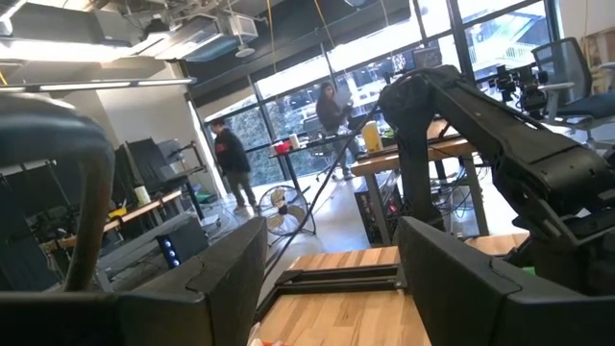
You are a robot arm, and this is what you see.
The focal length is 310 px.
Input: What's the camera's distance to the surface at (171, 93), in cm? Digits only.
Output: 543.6
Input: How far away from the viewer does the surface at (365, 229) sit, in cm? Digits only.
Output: 273.8
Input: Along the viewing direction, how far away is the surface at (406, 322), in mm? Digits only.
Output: 564
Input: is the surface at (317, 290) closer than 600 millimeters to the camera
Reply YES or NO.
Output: NO
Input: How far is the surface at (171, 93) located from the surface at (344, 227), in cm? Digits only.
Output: 406.6
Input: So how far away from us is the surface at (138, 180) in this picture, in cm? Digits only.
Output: 373.9
